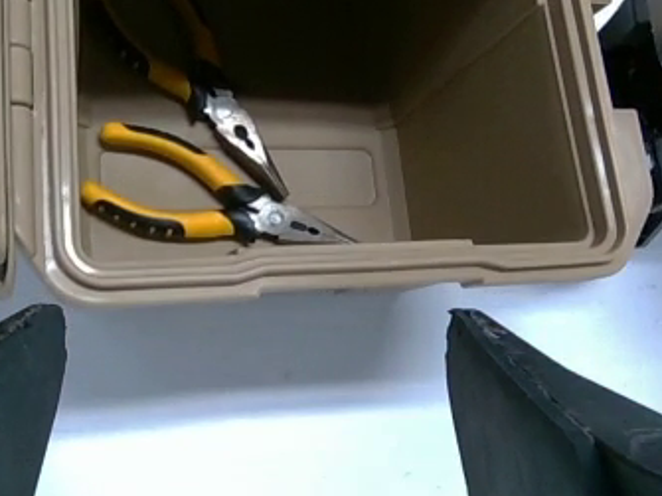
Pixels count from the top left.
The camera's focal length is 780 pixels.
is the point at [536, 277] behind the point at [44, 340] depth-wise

Yep.

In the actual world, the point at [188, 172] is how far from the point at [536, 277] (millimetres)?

The distance from the point at [188, 172] to the point at [536, 277] is 213 mm.

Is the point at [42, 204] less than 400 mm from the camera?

Yep.

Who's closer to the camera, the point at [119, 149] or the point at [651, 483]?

Of the point at [119, 149] and the point at [651, 483], the camera is closer to the point at [651, 483].

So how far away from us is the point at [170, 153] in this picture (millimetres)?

Judging by eye, the point at [170, 153] is 422 mm from the camera.

